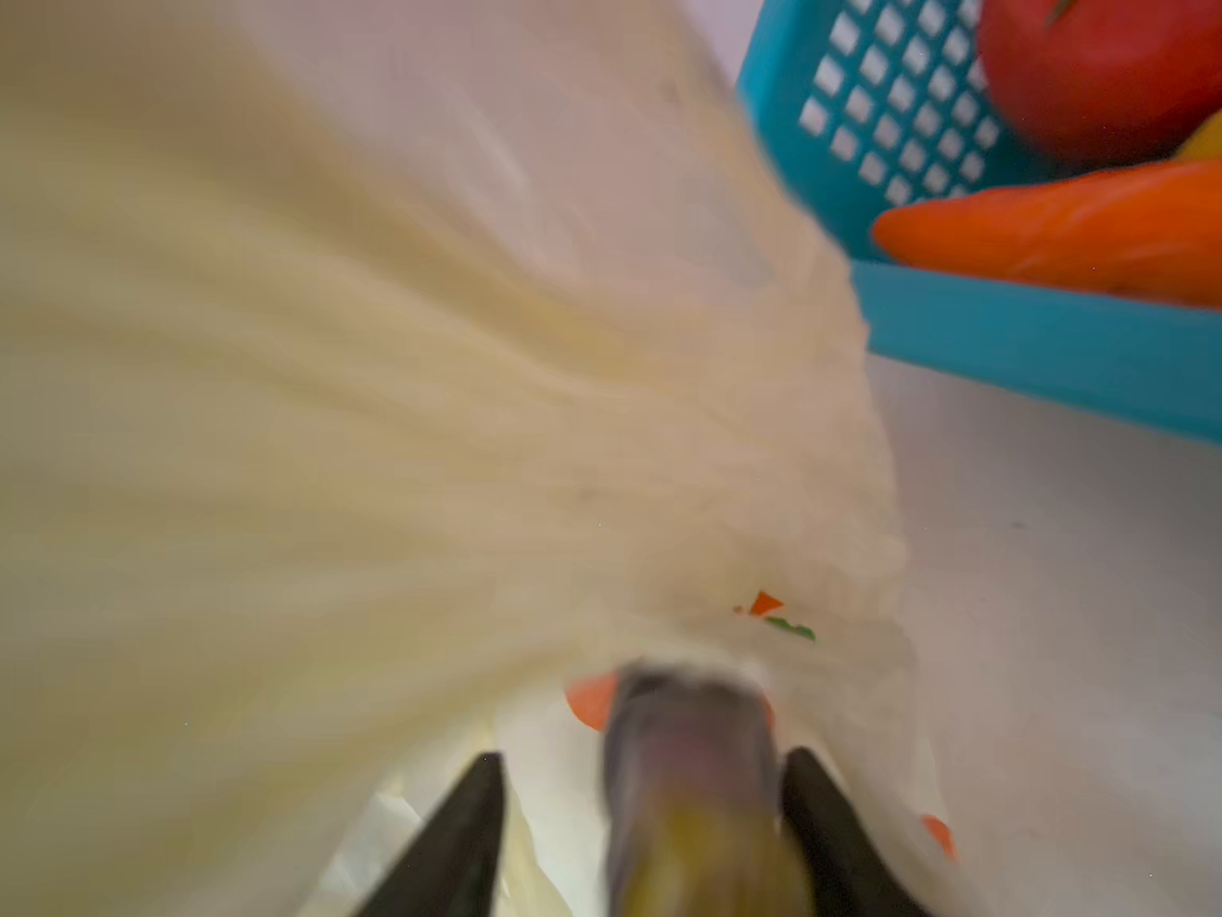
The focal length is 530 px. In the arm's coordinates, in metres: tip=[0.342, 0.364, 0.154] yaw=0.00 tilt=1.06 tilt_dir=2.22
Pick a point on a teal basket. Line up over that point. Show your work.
Teal basket: pixel (862, 81)
Spot straight below the gripper: (930, 713)
Gap right in the image ≈ 0.037 m, ignoring height (the point only appears left of the landing spot because of the viewpoint)
Gap up in the image ≈ 0.173 m
Image right, in the arm's axes = (cos(yaw), sin(yaw)) = (cos(0.00), sin(0.00)) = (1.000, 0.000)
Image up, in the arm's axes = (-sin(yaw), cos(yaw)) = (0.000, 1.000)
Move = gap right * image right + gap up * image up = 0.037 * (1.000, 0.000) + 0.173 * (0.000, 1.000) = (0.037, 0.173) m
Goal = tip + move = (0.342, 0.364) + (0.037, 0.173) = (0.379, 0.537) m
Length of the move = sqrt(0.037^2 + 0.173^2) = 0.177 m
Lined up before the move (within 0.02 m)? 0.177 >= 0.02, so no
